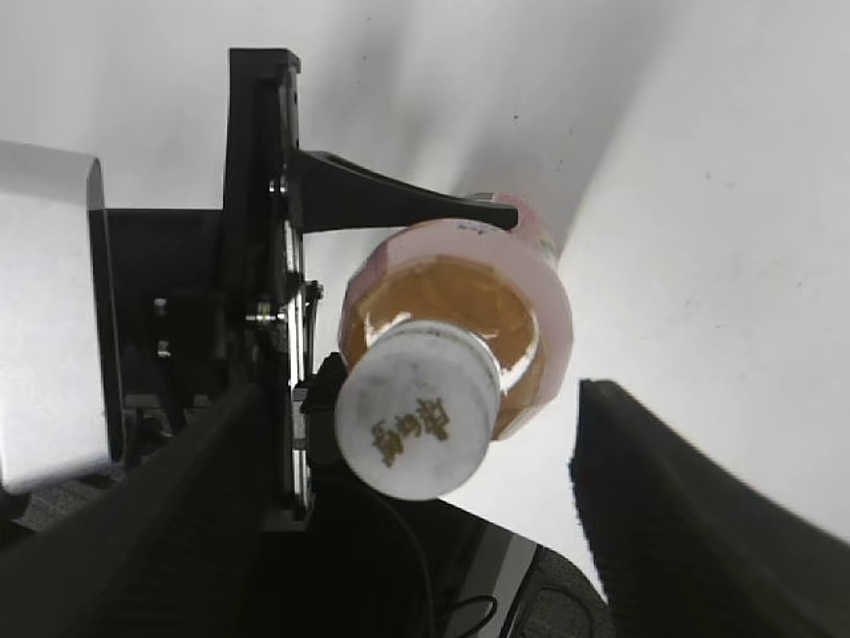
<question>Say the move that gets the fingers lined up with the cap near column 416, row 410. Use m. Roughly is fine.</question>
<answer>left: 0.00 m; up: 0.01 m</answer>
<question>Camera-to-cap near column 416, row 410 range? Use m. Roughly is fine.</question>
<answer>0.11 m</answer>
